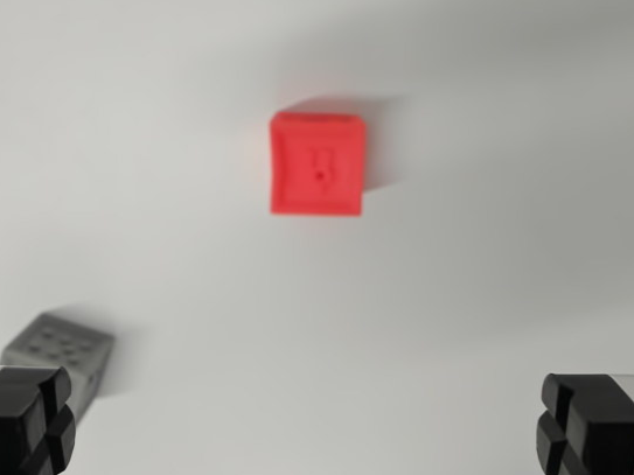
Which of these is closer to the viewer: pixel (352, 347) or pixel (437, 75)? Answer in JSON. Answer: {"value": "pixel (437, 75)"}
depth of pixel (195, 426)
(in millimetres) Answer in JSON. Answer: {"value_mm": 443}
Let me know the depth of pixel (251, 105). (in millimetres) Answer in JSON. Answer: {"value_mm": 374}
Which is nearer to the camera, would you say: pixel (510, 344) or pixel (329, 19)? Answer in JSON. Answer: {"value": "pixel (329, 19)"}
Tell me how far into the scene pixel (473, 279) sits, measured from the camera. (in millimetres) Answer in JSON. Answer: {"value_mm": 408}
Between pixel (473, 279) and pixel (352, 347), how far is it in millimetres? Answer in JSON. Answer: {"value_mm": 98}
